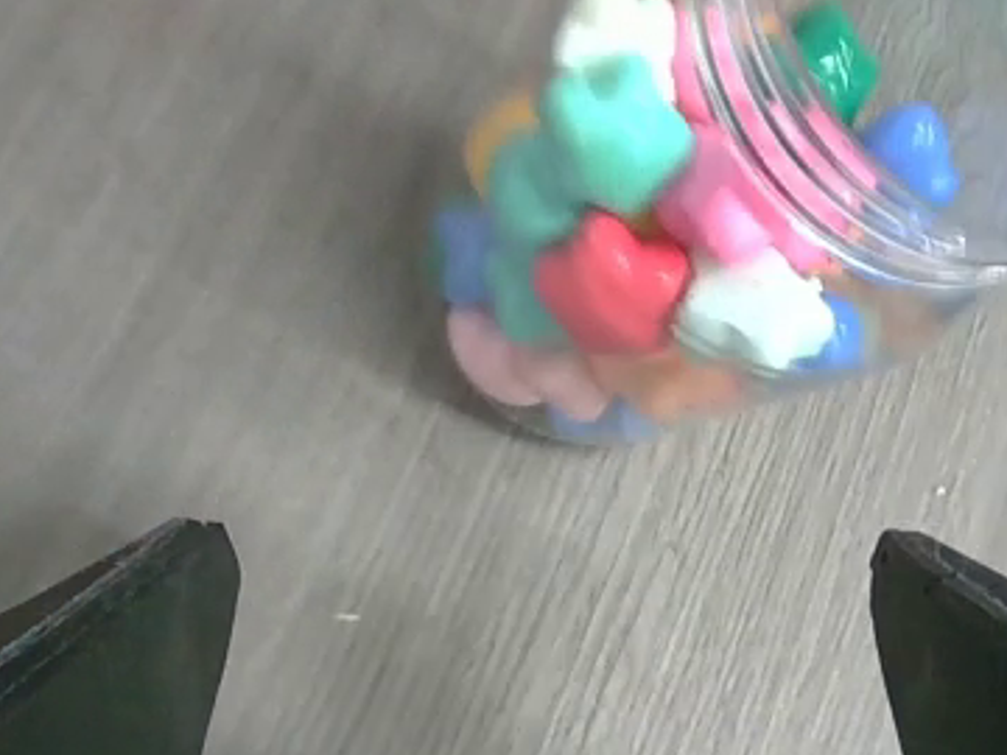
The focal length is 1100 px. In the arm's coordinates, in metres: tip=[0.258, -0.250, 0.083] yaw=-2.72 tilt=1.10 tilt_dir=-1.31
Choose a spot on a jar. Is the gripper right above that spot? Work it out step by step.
Jar: at (862, 76)
Where the gripper would land: (438, 582)
Gap right in the picture ≈ 0.050 m
Gap up in the picture ≈ 0.077 m
Picture right, in the arm's axes = (cos(yaw), sin(yaw)) = (cos(-2.72), sin(-2.72)) = (-0.912, -0.409)
Picture up, in the arm's axes = (-sin(yaw), cos(yaw)) = (0.409, -0.912)
Move = gap right · picture right + gap up · picture up = 0.050 · (-0.912, -0.409) + 0.077 · (0.409, -0.912) = (-0.014, -0.091) m
New position = tip + move = (0.258, -0.250) + (-0.014, -0.091) = (0.244, -0.341) m
Length of the move = √((-0.014)² + (-0.091)²) = 0.092 m
Lined up (within 0.02 m)? 0.092 ≥ 0.02, so no
